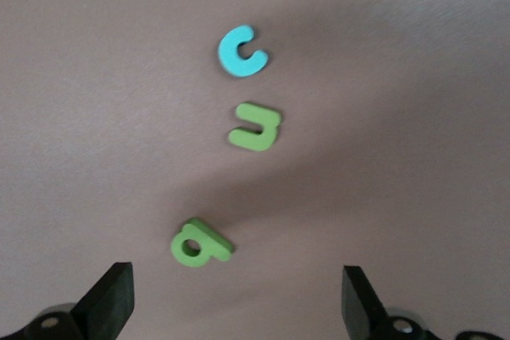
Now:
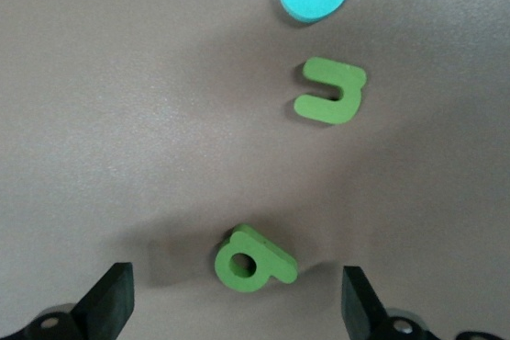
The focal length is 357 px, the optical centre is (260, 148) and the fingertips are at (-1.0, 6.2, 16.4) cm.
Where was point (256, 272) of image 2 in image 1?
[201, 253]
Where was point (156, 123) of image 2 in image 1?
[130, 143]
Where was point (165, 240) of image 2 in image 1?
[134, 227]
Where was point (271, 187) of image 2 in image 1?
[212, 191]
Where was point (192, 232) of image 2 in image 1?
[154, 222]
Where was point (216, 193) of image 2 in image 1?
[173, 195]
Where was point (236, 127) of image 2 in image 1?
[188, 148]
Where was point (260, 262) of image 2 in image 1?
[204, 246]
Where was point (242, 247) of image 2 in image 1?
[191, 235]
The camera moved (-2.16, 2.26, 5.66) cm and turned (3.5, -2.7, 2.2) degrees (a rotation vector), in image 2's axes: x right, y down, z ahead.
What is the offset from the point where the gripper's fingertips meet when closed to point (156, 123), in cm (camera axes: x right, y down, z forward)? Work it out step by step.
In image 1: (130, 143)
Lens distortion: small
With the camera's turn undone = (130, 143) rotated by (-3.5, 2.7, -2.2) degrees = (149, 169)
Disparity in y = 169 − 123 = 46 px
Pixels from centre = 169 − 148 = 21 px
Depth = (focal length × move down − pixels from centre × move ahead) ÷ disparity = (357 × 2.26 − 21 × 5.66) ÷ 46 = (806.82 − 118.86) ÷ 46 = 687.96 ÷ 46 = 15.0 cm
Right of the camera = (x − centre x) × depth ÷ focal length = (156 − 260) × 15.0 ÷ 357 = -4.4 cm
Down from the camera = (y − centre y) × depth ÷ focal length = (123 − 148) × 15.0 ÷ 357 = -1.1 cm
From the fingertips = (right, down, depth) − fingertips = (-4.4, -1.1, 15.0) − (-1.0, 6.2, 16.4) = (-3.4, -7.3, -1.4) cm
Would the fingertips close on that exact spot? no
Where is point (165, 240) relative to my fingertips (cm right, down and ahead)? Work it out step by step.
In image 1: (134, 227)
Lens distortion: small
With the camera's turn undone = (134, 227) rotated by (-3.5, 2.7, -2.2) degrees = (154, 253)
Disparity in y = 253 − 240 = 13 px
Pixels from centre = 253 − 148 = 105 px
Depth = (focal length × move down − pixels from centre × move ahead) ÷ disparity = (357 × 2.26 − 105 × 5.66) ÷ 13 = (806.82 − 594.3) ÷ 13 = 212.52 ÷ 13 = 16.3 cm
Right of the camera = (x − centre x) × depth ÷ focal length = (165 − 260) × 16.3 ÷ 357 = -4.3 cm
Down from the camera = (y − centre y) × depth ÷ focal length = (240 − 148) × 16.3 ÷ 357 = 4.2 cm
From the fingertips = (right, down, depth) − fingertips = (-4.3, 4.2, 16.3) − (-1.0, 6.2, 16.4) = (-3.3, -2.0, -0.1) cm
Would the fingertips close on that exact spot? no
